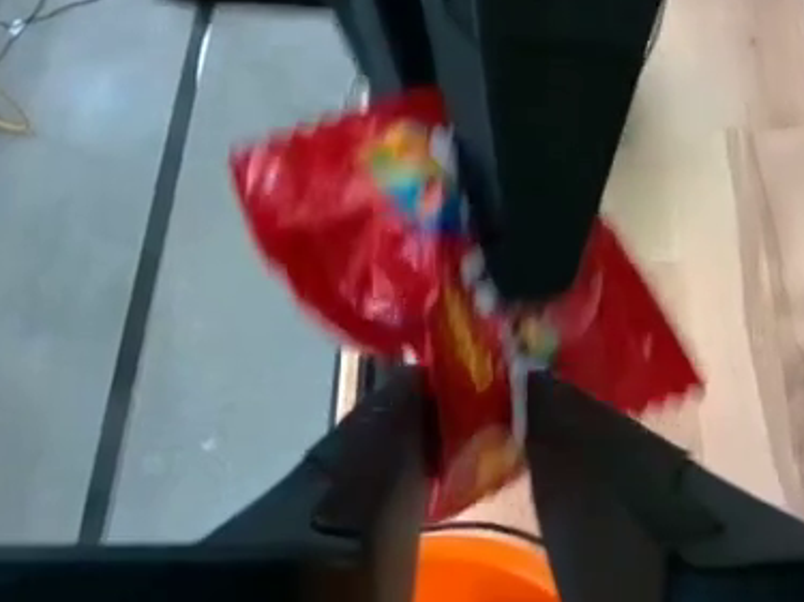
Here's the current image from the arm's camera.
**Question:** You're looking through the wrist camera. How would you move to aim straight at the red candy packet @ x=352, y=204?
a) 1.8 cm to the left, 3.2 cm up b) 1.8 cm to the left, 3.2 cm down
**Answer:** a

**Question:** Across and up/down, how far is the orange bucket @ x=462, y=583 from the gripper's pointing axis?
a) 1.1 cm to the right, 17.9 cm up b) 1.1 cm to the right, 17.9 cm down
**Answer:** b

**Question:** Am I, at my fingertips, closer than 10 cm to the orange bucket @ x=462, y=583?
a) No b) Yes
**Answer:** a

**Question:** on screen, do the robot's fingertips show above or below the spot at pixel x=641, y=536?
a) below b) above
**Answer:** b

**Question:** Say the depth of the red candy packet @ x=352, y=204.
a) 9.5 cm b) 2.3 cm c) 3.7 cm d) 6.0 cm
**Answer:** a

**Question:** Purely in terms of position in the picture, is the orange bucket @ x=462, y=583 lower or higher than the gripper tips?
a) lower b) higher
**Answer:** a

